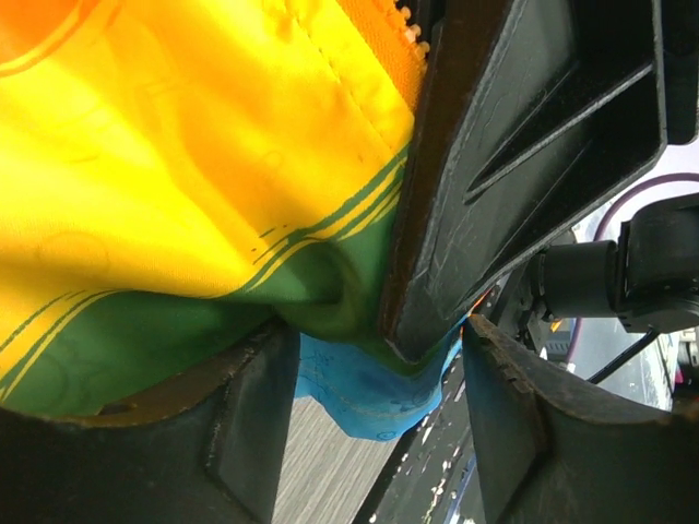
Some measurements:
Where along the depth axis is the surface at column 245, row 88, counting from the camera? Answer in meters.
About 0.081 m
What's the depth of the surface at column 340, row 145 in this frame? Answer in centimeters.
About 8.5 cm
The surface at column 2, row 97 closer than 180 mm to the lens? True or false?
True
